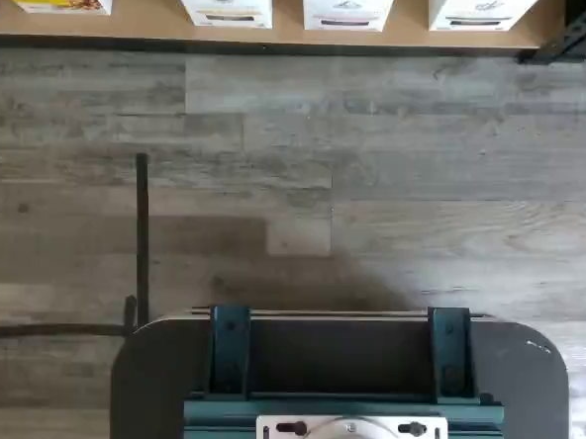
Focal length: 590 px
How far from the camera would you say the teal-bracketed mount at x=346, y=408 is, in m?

0.563

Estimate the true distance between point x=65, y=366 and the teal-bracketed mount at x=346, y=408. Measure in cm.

62.0

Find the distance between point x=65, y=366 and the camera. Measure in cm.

100.4

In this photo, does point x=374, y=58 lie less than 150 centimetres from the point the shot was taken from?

yes

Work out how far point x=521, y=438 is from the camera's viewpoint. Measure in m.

0.654

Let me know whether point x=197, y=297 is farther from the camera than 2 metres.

no

